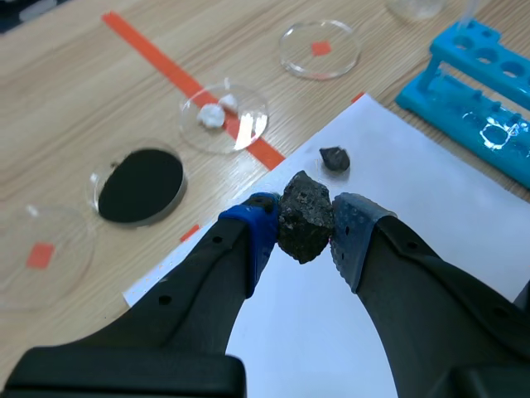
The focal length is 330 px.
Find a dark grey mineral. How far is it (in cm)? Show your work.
Pixel: (304, 211)
Endpoints: (279, 216), (332, 217)
Size in the image = √((332 − 279)² + (217 − 216)²) = 53 px
Actual size ≈ 2.2 cm
Depth = focal length × actual size ÷ size in the image = 330 × 2.2 ÷ 53 = 13.7 cm
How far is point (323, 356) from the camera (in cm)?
22.6
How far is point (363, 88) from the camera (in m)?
0.335
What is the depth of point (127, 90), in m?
0.345
